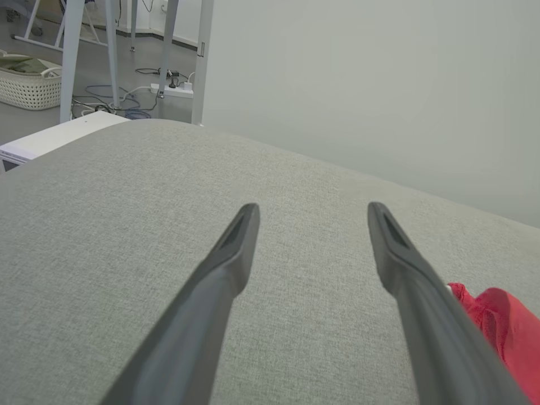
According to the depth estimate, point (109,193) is twelve inches from the camera.
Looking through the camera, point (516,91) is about twenty-one inches away.
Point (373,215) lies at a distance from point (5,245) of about eleven inches.
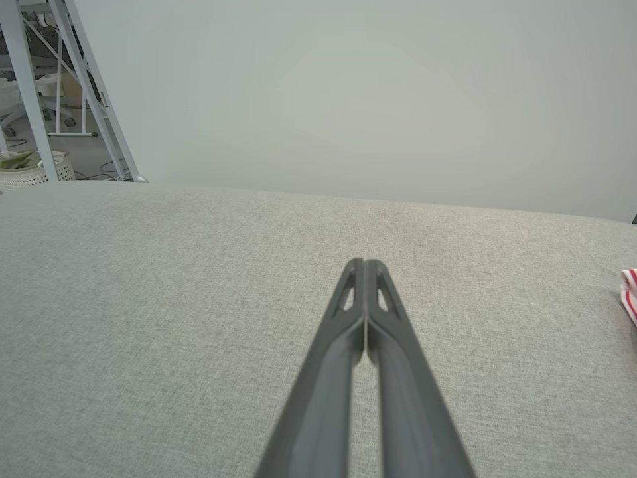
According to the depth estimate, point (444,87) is twenty-one inches from the camera.
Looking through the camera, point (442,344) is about ten inches away.
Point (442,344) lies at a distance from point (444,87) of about eighteen inches.
